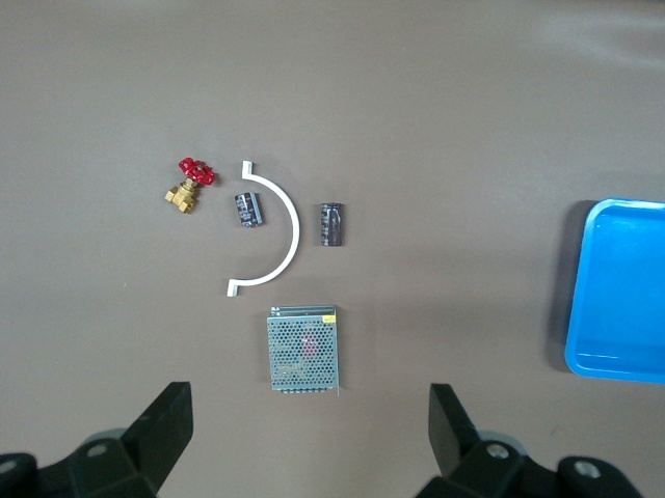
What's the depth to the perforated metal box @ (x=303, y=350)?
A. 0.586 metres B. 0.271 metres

A

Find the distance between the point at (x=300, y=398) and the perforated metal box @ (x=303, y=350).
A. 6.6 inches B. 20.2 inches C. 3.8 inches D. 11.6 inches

C

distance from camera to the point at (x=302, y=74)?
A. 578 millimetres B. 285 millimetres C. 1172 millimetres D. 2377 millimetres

A

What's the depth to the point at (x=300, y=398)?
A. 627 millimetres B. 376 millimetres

A

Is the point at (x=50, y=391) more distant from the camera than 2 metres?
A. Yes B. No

B

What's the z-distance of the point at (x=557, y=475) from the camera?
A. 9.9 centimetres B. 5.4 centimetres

A

